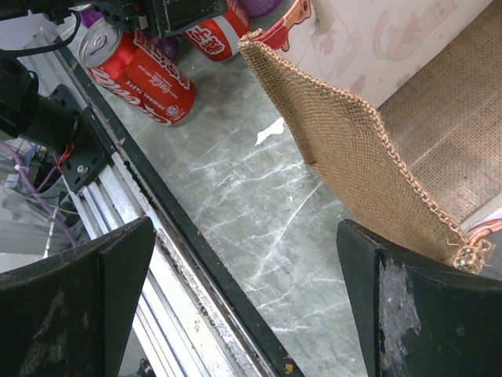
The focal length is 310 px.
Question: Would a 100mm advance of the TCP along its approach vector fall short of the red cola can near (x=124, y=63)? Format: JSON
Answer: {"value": true}

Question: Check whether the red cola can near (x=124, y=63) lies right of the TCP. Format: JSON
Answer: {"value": false}

